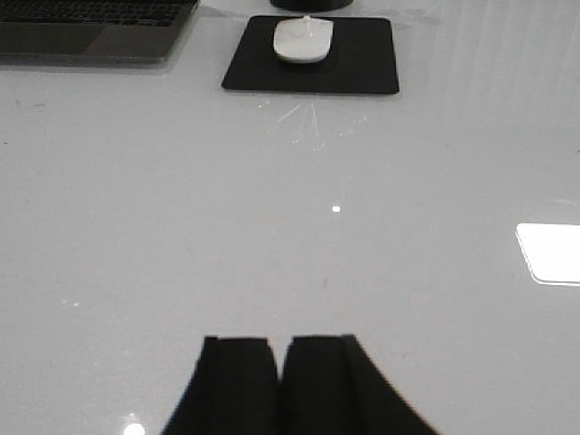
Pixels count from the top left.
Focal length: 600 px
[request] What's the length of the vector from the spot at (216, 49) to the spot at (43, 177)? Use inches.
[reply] 10.7 in
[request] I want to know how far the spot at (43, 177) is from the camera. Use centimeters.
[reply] 43.2 cm
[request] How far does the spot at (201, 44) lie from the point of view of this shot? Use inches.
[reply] 25.4 in
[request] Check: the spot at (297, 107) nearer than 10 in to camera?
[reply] no
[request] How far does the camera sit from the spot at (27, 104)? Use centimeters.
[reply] 52.7 cm
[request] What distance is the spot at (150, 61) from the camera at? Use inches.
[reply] 23.3 in
